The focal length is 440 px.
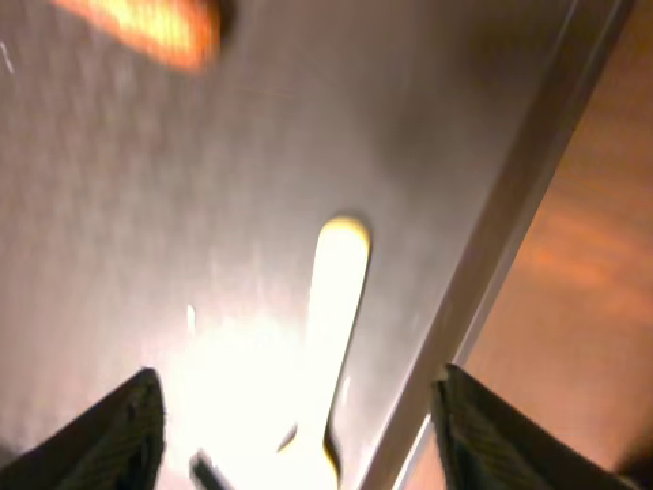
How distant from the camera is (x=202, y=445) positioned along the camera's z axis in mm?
225

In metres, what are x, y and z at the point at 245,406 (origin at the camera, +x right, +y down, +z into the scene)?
(-0.040, 0.080, 0.217)

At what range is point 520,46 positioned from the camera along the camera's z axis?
0.173 metres

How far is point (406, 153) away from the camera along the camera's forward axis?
0.608 feet

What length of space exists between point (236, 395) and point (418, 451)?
0.297 ft

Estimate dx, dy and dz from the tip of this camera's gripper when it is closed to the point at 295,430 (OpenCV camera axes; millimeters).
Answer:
(-7, 55, 118)

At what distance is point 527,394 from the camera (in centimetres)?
20.1

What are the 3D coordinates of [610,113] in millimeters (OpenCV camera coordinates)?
(108, -50, 176)

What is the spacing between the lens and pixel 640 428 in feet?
0.647

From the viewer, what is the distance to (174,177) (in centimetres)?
20.0

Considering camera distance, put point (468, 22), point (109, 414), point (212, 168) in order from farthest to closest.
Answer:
1. point (212, 168)
2. point (468, 22)
3. point (109, 414)

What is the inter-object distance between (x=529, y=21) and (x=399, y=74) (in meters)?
0.050

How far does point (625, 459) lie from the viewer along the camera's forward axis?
20.1 centimetres

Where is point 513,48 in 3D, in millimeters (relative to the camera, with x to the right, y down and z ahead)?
(71, -75, 173)

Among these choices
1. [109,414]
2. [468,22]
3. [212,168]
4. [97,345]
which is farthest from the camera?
[97,345]

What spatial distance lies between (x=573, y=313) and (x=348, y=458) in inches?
4.72

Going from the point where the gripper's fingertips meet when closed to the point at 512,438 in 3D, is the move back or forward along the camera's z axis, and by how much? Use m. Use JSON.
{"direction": "back", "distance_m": 0.029}

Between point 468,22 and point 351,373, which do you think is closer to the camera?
point 468,22

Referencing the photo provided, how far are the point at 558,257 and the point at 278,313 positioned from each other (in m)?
0.122

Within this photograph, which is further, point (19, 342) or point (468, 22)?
point (19, 342)

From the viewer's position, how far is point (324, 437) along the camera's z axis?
0.213 m

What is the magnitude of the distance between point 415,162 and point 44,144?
17.8 cm

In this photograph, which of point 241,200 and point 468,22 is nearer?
point 468,22

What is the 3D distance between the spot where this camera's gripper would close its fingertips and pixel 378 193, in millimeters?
114

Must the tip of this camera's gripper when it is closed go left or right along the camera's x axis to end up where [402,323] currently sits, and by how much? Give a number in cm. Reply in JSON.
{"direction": "right", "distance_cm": 4.1}

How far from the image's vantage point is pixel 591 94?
0.577 feet

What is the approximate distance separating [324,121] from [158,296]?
11.6 centimetres
